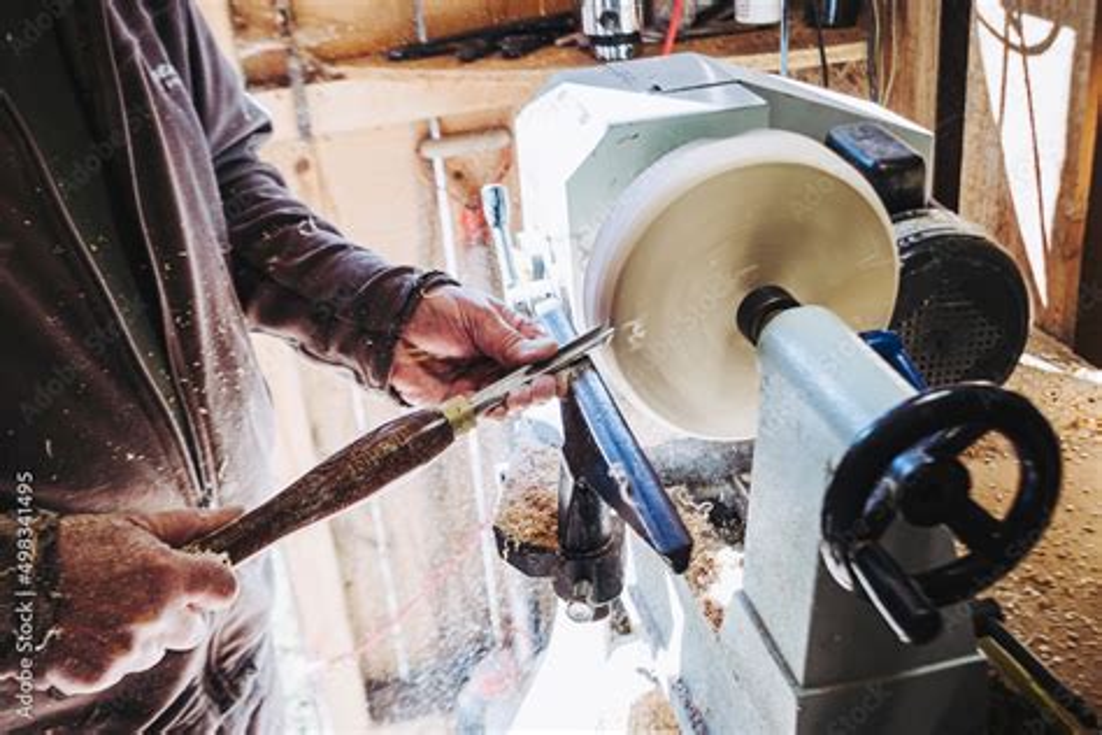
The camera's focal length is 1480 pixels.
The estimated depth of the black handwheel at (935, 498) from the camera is 87.4 cm.
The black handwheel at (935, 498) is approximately 15.0 cm in width.
